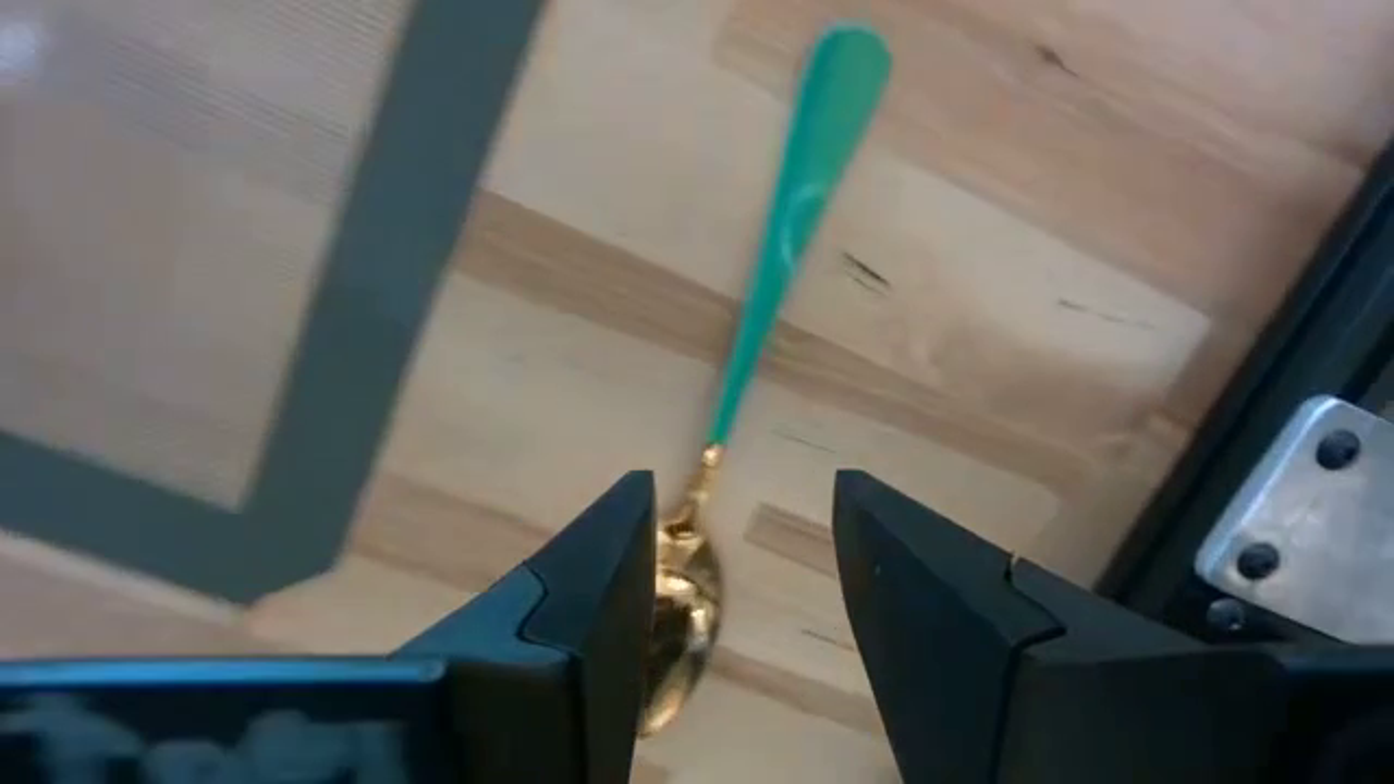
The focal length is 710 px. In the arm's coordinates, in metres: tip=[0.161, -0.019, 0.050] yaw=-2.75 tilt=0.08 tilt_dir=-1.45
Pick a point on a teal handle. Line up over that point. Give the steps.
Teal handle: at (850, 57)
Spot straight below the gripper: (732, 392)
Error right in the image: about 0.023 m
Error up in the image: about 0.073 m
Image right, in the arm's axes = (cos(yaw), sin(yaw)) = (cos(-2.75), sin(-2.75)) = (-0.924, -0.382)
Image up, in the arm's axes = (-sin(yaw), cos(yaw)) = (0.382, -0.924)
Move = error right * image right + error up * image up = 0.023 * (-0.924, -0.382) + 0.073 * (0.382, -0.924) = (0.007, -0.076) m
New position = tip + move = (0.161, -0.019) + (0.007, -0.076) = (0.168, -0.095) m
Distance to move = sqrt(0.007^2 + (-0.076)^2) = 0.076 m
Lined up already (within 0.02 m)? 0.076 >= 0.02, so no
